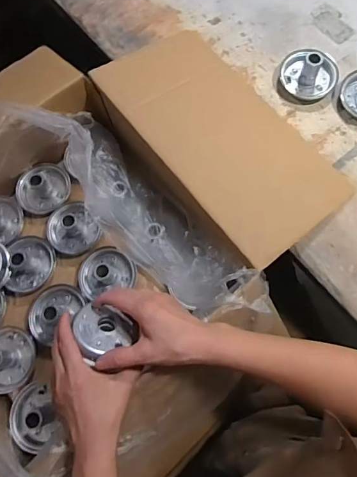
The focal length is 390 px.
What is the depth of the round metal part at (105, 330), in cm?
48.3
